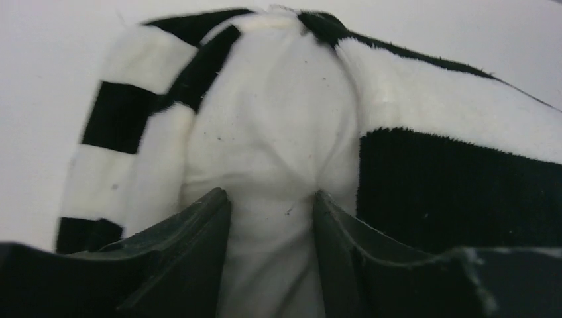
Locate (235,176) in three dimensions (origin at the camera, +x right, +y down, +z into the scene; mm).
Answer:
(-23, 7, 154)

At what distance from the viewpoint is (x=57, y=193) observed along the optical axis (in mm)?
239

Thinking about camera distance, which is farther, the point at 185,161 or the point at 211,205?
the point at 185,161

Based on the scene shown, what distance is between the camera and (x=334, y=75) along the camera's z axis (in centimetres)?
16.8

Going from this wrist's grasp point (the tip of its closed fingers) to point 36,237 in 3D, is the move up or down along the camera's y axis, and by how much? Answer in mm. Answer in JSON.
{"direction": "down", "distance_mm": 44}

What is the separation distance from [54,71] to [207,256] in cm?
25.6

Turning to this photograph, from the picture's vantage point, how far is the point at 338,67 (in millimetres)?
169

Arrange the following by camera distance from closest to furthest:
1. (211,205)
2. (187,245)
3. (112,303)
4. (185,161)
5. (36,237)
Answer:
(112,303) < (187,245) < (211,205) < (185,161) < (36,237)

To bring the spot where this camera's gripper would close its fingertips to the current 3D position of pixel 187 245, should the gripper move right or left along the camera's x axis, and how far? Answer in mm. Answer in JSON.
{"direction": "left", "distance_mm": 22}

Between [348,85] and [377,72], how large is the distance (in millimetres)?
18

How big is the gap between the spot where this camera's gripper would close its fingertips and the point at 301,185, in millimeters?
19

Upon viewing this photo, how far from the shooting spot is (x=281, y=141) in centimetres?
15.5

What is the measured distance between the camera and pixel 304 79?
0.165 m

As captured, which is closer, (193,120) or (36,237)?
(193,120)

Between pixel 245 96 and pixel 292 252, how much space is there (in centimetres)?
8.8

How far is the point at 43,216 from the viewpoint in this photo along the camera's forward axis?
23.4 centimetres

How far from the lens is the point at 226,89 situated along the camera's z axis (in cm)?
15.8

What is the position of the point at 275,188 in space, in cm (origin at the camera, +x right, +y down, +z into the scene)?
(-0.2, 1.4, 15.4)

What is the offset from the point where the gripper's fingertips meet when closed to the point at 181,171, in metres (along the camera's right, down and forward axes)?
(-0.047, -0.012, 0.001)

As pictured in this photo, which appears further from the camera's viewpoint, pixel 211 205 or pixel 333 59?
pixel 333 59

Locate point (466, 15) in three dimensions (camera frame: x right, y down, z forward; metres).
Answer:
(0.281, -0.221, 0.425)

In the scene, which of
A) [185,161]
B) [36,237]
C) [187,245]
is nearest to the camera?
[187,245]

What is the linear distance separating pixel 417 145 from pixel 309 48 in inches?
3.38

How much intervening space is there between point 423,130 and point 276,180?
93mm

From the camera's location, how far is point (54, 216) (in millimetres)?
236

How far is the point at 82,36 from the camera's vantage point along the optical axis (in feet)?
0.863

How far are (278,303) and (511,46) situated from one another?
21.14 inches
